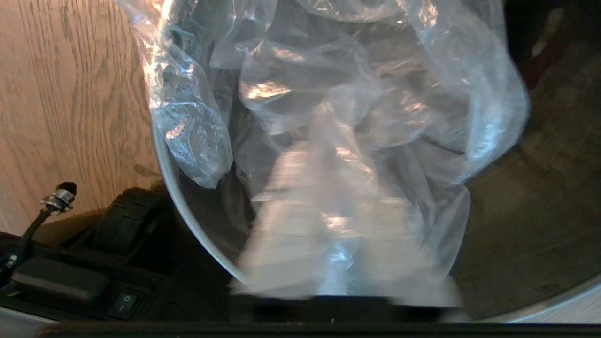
**How far off is the spot at pixel [98, 112] from whoever took this picture? No need to be exact.**
0.47 meters

**How far off is the spot at pixel [50, 126] from whoever took this picture? No need to be exact.**
0.49 meters

**How far off is the spot at pixel [15, 271] from whoever took this picture? No need to be exact.**
0.33 meters

**How far off is the spot at pixel [161, 317] from whoever took this picture? No need to be exact.**
0.34 meters

**How far off is the spot at pixel [17, 96] from whoever took this picture? No need to be exact.**
0.47 meters

**How far off is the spot at pixel [30, 23] from whoever took this picture? No need to be exact.**
0.41 meters

**What's the depth to the spot at pixel [61, 97]? No need to be exact.**
0.46 meters

**How far apart, point to point, are the spot at pixel [161, 317] and the spot at pixel [98, 112]? No need to be exact.**
0.33 meters

